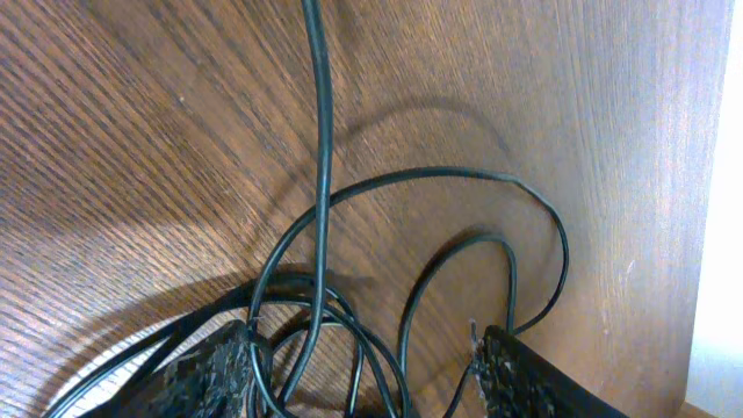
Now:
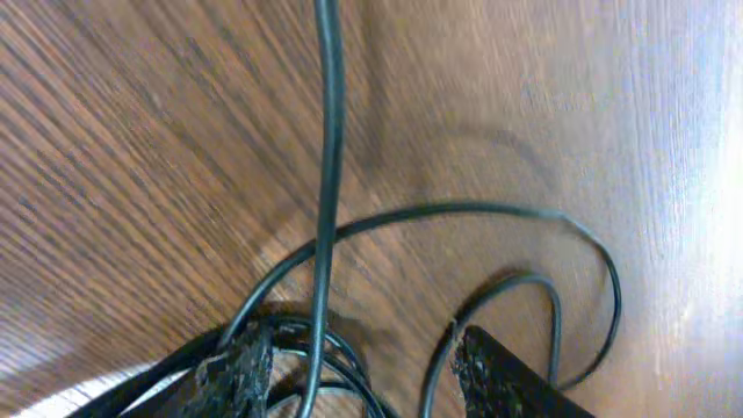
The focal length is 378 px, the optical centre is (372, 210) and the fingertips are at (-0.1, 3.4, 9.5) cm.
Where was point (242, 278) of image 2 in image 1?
[249, 235]
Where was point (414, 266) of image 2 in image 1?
[386, 226]
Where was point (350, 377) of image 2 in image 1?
[342, 319]
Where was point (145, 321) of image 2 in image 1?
[179, 269]
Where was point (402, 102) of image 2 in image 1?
[371, 92]
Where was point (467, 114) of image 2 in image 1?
[426, 99]
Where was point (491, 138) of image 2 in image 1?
[448, 118]
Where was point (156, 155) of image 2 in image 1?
[182, 140]
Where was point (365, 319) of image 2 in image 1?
[348, 271]
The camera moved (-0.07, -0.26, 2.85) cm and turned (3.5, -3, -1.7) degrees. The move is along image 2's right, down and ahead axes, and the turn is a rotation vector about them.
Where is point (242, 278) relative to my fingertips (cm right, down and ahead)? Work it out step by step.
In image 1: (249, 235)
Lens distortion: small
Without the rotation = (249, 235) rotated by (-3.5, 3, 1.7) degrees = (269, 254)
Disparity in x = 269 - 242 = 27 px
Pixels from centre = 269 - 372 = -103 px
Depth = (focal length * move right - pixels from centre * move ahead) / disparity = (378 * (-0.07) - (-103) * 2.85) / 27 = (-26.46 - (-293.55)) / 27 = 267.09 / 27 = 9.9 cm
Right of the camera = (x - centre x) * depth / focal length = (242 - 372) * 9.9 / 378 = -3.4 cm
Down from the camera = (y - centre y) * depth / focal length = (278 - 210) * 9.9 / 378 = 1.8 cm
From the fingertips = (right, down, depth) - fingertips = (-3.4, 1.8, 9.9) - (-0.1, 3.4, 9.5) = (-3.3, -1.6, 0.4) cm
Is that point where the fingertips would close? maybe
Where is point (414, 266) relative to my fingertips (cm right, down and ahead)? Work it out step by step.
In image 1: (386, 226)
Lens distortion: small
Without the rotation = (386, 226) rotated by (-3.5, 3, 1.7) degrees = (405, 250)
Disparity in y = 250 - 266 = -16 px
Pixels from centre = 250 - 210 = 40 px
Depth = (focal length * move down - pixels from centre * move ahead) / disparity = (378 * (-0.26) - 40 * 2.85) / (-16) = (-98.28 - 114) / (-16) = -212.28 / (-16) = 13.3 cm
Right of the camera = (x - centre x) * depth / focal length = (414 - 372) * 13.3 / 378 = 1.5 cm
Down from the camera = (y - centre y) * depth / focal length = (266 - 210) * 13.3 / 378 = 2.0 cm
From the fingertips = (right, down, depth) - fingertips = (1.5, 2.0, 13.3) - (-0.1, 3.4, 9.5) = (1.6, -1.4, 3.8) cm
Is that point where the fingertips would close? no
